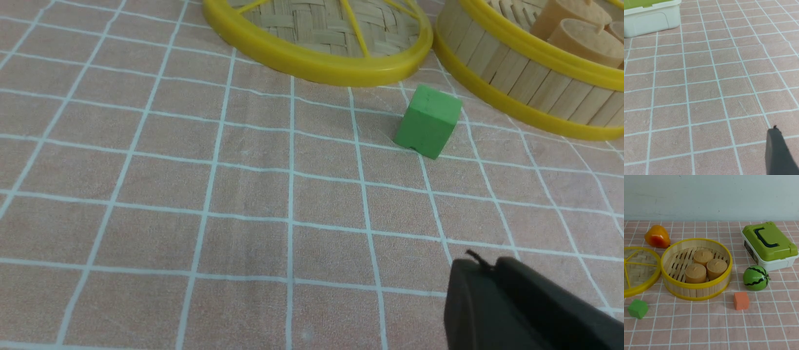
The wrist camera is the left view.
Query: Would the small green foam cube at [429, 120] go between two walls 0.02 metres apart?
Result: Nope
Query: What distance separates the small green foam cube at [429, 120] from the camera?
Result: About 31.4 centimetres
